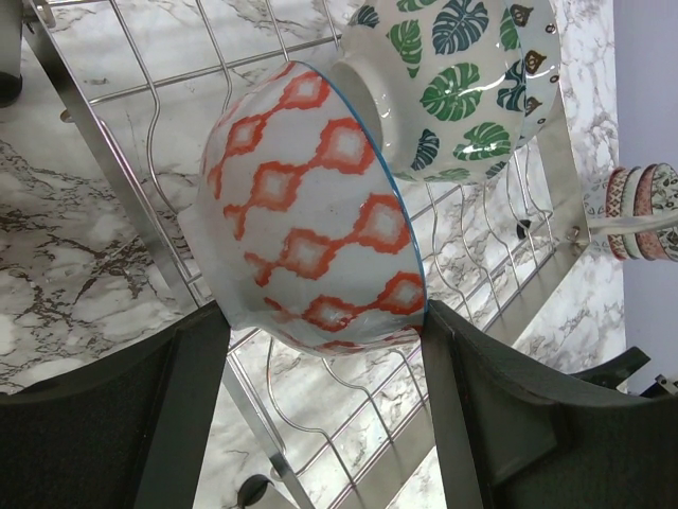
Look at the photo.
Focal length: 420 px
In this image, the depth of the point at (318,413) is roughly 29 cm.
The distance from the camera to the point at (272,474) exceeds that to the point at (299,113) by 16 cm.
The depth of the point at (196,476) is 12 cm.
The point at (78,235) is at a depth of 20 cm.
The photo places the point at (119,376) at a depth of 8 cm.
